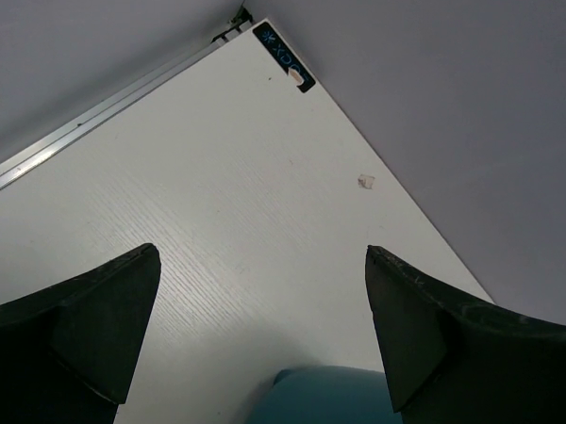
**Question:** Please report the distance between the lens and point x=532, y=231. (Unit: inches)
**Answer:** 19.3 inches.

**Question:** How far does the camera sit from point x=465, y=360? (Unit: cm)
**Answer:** Roughly 7.1 centimeters.

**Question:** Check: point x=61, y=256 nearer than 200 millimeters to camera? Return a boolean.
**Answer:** False

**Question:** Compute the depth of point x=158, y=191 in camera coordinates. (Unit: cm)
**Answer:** About 39.9 centimeters from the camera.

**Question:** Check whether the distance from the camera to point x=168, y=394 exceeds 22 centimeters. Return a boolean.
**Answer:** True

